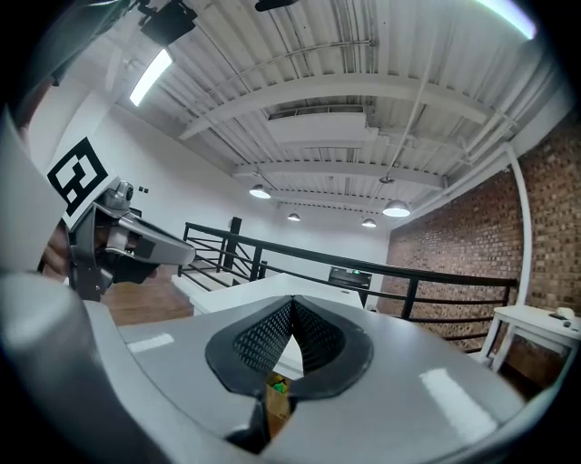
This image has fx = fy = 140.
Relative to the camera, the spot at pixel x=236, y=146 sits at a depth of 299 cm.
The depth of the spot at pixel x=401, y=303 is 325 cm.
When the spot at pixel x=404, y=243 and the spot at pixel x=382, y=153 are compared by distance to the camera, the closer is the spot at pixel x=382, y=153.
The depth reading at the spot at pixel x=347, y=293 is 82 cm.
